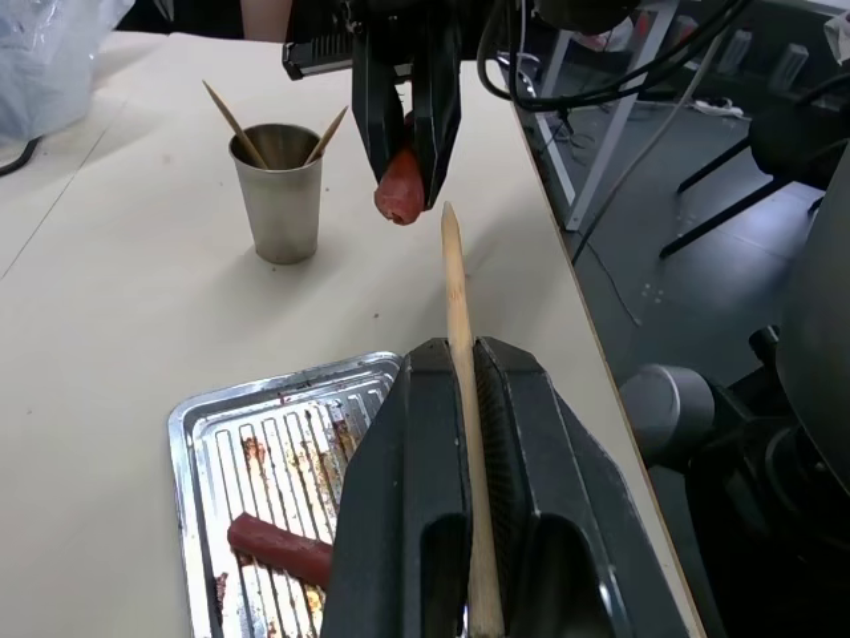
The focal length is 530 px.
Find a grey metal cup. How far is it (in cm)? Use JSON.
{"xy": [282, 196], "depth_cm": 34.4}
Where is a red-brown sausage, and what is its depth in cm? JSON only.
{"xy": [302, 557], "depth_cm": 23.0}
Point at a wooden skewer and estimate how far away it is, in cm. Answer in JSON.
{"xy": [485, 604], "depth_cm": 6.6}
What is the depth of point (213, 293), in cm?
35.9
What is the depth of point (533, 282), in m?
0.390
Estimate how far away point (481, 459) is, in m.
0.077
